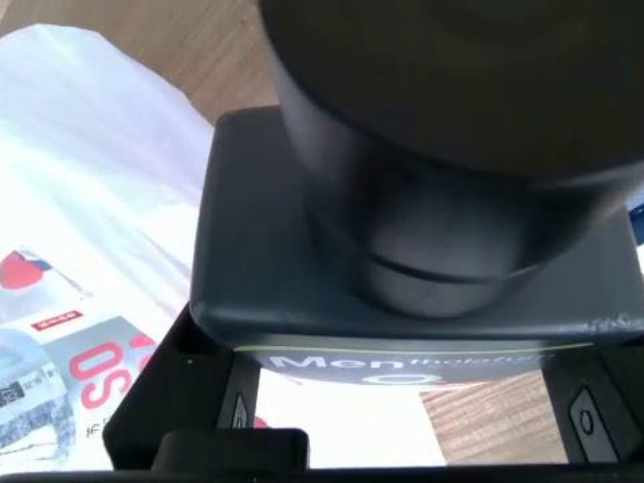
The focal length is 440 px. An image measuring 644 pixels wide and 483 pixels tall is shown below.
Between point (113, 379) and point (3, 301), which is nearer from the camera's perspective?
point (113, 379)

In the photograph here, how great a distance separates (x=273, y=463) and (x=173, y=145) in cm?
18.4

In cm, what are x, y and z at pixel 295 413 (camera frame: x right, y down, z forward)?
(-1.1, 7.7, 19.7)

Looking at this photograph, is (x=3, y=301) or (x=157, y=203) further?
(x=3, y=301)

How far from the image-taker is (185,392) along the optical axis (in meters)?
0.078

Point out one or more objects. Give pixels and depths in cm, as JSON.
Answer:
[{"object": "bag", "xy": [44, 148], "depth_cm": 18.8}, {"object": "container", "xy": [420, 269], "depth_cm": 5.2}]

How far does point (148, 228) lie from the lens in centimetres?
18.5

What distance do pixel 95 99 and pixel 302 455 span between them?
20.6 cm

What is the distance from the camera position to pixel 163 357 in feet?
0.275

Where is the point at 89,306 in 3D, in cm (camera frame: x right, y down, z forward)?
(-9.0, 2.5, 17.6)

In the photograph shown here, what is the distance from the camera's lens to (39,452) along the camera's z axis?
0.460ft

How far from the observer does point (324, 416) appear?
203 mm

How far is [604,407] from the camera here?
74 millimetres

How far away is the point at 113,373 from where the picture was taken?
0.532 feet

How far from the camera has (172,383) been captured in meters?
0.080

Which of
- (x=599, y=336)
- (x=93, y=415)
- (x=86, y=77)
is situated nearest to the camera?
(x=599, y=336)
